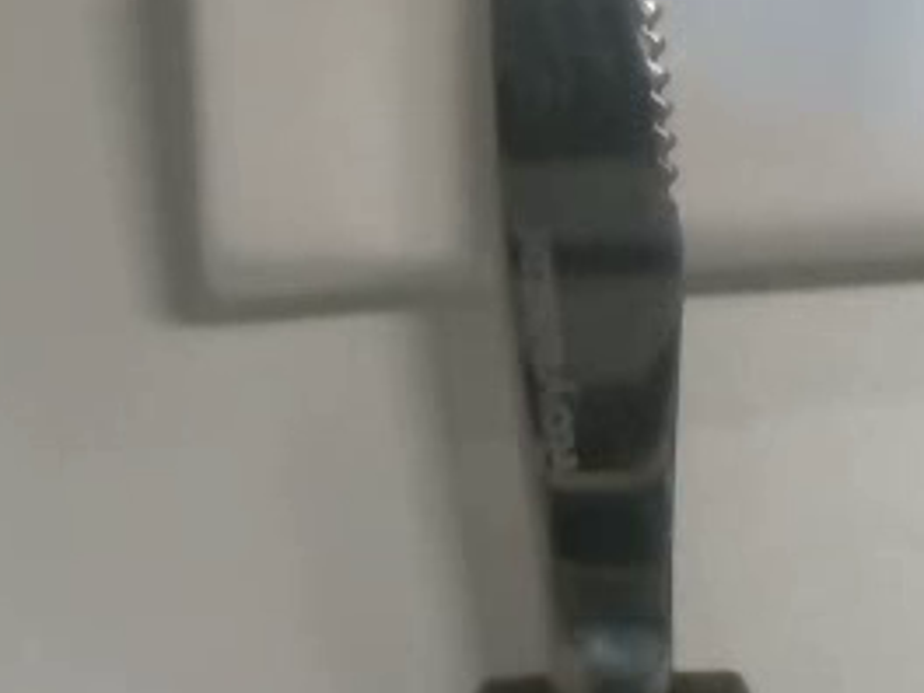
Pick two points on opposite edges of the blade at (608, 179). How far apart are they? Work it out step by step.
Real span ≈ 1.3 cm
Opposite edges: (503, 191), (666, 174)
Apparent span = √((666 − 503)² + (191 − 174)²) = 164 px
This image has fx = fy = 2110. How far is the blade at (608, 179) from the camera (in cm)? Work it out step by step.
Depth = focal length × real span / apparent span = 2110 × 1.3 / 164 = 16.7 cm
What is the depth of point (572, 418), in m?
0.172
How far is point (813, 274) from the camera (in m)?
0.213
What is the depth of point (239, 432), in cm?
22.3
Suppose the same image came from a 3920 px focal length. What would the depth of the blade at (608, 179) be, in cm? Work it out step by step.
Depth = focal length × real span / apparent span = 3920 × 1.3 / 164 = 31.1 cm
